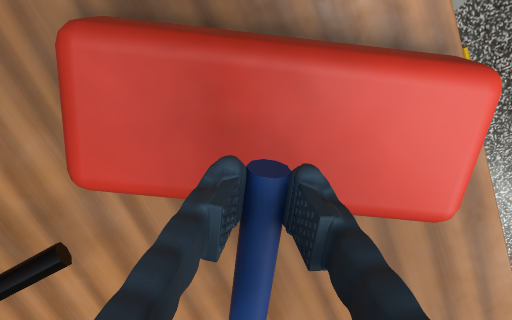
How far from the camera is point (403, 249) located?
0.43 metres

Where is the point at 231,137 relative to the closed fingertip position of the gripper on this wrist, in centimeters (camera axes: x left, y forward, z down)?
(2.3, 11.3, -3.2)

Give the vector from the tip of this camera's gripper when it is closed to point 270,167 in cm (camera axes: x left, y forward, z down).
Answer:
(-0.2, -0.9, -1.1)

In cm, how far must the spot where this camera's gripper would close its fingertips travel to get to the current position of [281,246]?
26.3

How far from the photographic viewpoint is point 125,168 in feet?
0.98

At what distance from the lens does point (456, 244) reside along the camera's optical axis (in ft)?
1.39

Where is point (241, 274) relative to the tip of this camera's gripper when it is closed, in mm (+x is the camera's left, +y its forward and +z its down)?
(11, 4, 40)

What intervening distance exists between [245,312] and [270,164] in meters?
0.08

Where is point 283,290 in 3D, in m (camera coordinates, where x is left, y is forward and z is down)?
(-0.033, 0.449, 0.156)

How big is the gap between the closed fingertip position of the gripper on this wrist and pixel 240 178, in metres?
0.02

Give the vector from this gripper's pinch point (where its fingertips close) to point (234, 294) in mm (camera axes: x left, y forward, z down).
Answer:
(15, 12, 53)

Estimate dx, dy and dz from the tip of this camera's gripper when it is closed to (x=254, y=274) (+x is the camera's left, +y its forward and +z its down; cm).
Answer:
(0.5, 0.1, 3.9)

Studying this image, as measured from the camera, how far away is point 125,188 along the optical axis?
0.31m

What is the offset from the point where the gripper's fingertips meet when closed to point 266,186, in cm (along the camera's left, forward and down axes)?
(0.0, -1.7, -0.4)

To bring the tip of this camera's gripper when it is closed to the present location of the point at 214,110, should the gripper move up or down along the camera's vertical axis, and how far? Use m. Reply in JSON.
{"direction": "up", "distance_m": 0.052}

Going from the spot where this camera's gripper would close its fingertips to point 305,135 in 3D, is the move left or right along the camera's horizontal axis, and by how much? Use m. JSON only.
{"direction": "right", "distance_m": 0.034}

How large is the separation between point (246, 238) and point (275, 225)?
0.01m

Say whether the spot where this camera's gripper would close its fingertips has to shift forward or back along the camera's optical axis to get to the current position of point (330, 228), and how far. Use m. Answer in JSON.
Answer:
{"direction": "back", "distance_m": 0.038}

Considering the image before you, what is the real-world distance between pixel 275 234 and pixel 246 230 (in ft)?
0.04

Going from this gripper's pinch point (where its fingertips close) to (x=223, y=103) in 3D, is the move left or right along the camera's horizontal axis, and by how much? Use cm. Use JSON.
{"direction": "left", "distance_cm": 2.8}
